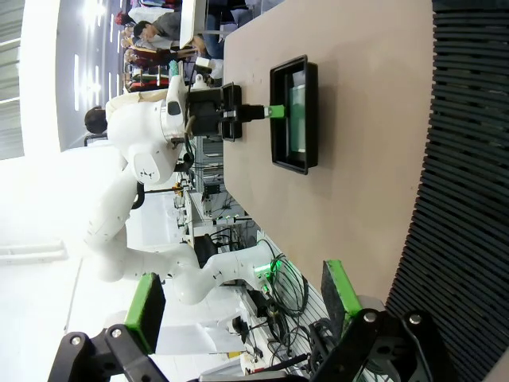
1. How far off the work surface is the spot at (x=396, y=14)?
0 millimeters
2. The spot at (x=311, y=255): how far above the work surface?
0 millimeters
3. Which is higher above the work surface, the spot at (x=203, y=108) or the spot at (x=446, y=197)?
the spot at (x=203, y=108)
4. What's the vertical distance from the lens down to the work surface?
295 millimeters
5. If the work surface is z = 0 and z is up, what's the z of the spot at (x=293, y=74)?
25 millimeters
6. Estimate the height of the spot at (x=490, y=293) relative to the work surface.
24 millimeters
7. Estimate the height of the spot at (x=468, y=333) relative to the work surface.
25 millimeters
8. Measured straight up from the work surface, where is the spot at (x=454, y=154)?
23 millimeters
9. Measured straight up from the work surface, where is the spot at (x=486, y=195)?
21 millimeters
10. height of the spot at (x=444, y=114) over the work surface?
21 millimeters
